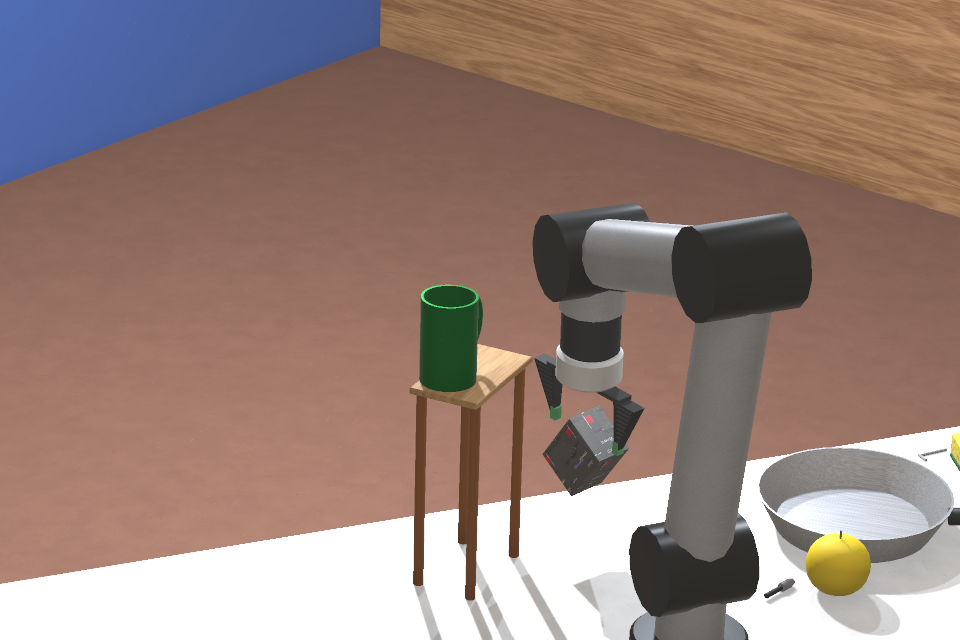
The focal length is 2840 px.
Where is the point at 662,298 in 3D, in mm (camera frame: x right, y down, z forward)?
(393, -46, 6108)

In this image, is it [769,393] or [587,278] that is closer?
[587,278]

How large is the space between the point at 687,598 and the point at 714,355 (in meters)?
0.303

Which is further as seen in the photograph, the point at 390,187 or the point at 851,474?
the point at 390,187

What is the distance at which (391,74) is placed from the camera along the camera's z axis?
24.146 ft

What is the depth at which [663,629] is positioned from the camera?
313.4 centimetres

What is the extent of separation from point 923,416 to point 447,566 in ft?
8.018

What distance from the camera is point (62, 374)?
224.13 inches

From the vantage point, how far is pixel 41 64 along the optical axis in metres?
6.593

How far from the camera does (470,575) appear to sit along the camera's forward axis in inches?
128.79

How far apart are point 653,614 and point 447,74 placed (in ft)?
14.352

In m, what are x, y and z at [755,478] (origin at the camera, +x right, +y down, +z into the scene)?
(0.348, 0.200, 3.580)

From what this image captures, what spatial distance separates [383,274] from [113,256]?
1.966 ft

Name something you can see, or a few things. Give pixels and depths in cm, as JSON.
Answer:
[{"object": "mug", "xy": [449, 337], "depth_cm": 316.5}, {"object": "box", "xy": [583, 451], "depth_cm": 332.6}]

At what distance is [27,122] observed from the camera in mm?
6611

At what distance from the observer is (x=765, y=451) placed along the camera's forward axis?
5463 millimetres

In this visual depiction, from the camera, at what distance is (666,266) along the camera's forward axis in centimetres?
298.9

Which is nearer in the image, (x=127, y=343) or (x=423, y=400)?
(x=423, y=400)
